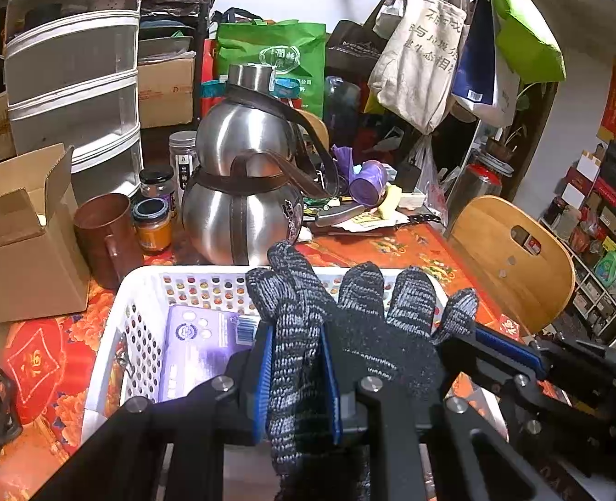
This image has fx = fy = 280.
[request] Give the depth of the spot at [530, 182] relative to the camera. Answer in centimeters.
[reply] 228.2
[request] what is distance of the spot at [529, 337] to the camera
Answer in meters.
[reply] 0.384
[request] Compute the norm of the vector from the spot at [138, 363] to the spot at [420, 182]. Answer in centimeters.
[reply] 80.6
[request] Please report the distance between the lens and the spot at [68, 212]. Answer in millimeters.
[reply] 256
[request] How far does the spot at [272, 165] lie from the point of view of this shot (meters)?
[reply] 0.294
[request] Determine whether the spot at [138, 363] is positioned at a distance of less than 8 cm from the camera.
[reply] no
